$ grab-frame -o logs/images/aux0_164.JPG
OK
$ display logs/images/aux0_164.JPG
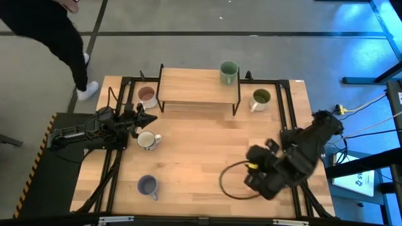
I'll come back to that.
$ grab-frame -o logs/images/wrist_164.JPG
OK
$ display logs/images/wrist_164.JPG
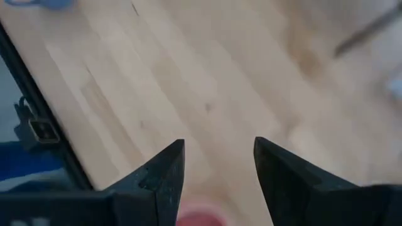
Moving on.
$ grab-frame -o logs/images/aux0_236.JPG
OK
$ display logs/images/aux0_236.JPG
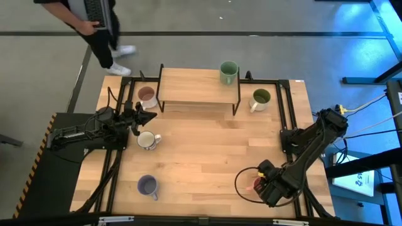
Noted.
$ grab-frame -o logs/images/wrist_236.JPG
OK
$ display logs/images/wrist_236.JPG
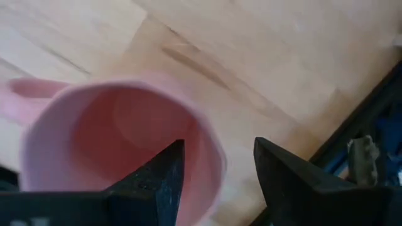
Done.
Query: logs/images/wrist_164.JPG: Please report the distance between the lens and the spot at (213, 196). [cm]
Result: 34.1 centimetres
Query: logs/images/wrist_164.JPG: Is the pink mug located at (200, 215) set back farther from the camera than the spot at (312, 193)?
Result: yes
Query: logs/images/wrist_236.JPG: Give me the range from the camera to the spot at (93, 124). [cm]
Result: 17.3 centimetres
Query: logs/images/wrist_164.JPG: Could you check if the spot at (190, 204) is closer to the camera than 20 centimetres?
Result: no
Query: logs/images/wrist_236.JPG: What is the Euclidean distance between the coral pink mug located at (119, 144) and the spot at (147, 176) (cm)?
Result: 13.1 centimetres
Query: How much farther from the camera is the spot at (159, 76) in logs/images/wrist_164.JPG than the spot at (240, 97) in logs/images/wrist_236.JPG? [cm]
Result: 19.3 centimetres
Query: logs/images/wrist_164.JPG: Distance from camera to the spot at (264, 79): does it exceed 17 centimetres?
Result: yes
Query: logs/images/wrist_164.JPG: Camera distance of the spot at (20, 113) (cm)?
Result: 36.0 centimetres
